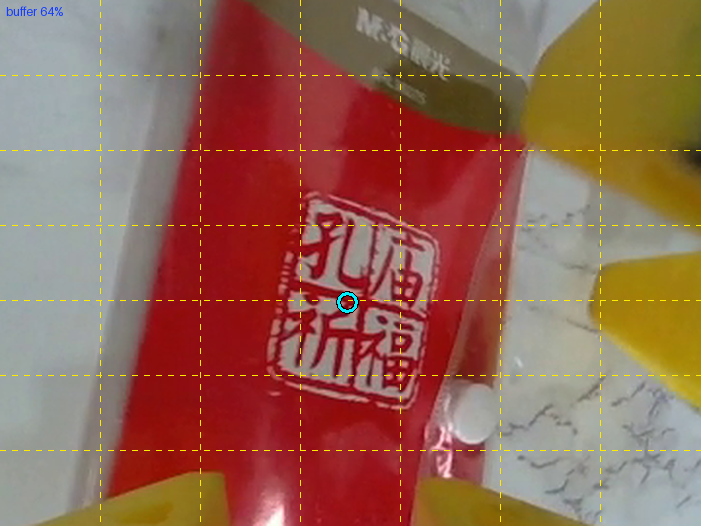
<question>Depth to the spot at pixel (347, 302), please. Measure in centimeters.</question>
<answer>14.2 centimeters</answer>
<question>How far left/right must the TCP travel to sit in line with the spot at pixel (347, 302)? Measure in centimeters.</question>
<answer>0.4 centimeters to the right</answer>
